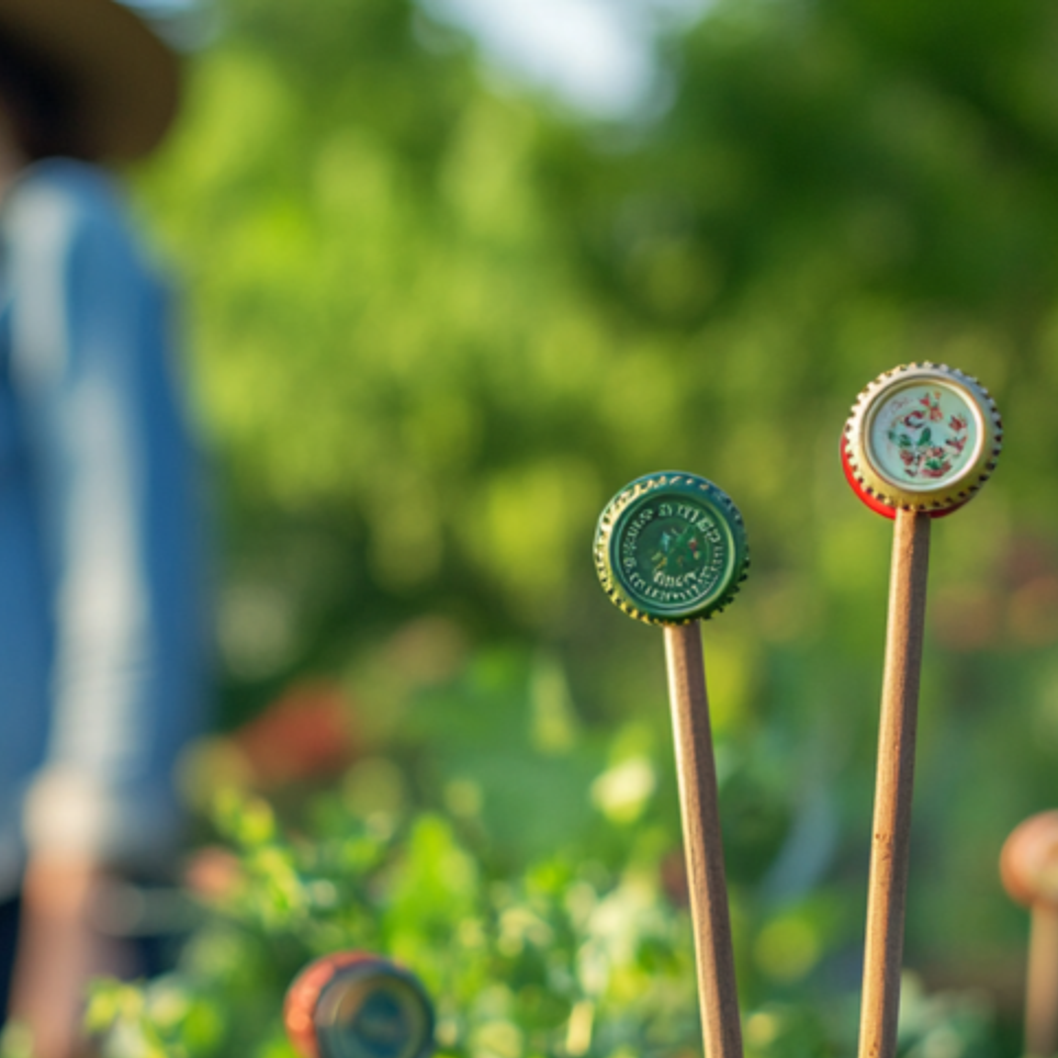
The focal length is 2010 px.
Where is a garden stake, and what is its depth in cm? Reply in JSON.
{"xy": [907, 486], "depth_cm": 39.4}
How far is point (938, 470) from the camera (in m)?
0.393
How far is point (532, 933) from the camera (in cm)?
52.5
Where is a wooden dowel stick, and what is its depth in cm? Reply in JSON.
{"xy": [1045, 982], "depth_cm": 59.4}
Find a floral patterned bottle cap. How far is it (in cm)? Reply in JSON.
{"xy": [670, 549], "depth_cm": 40.6}
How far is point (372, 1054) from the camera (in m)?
0.438
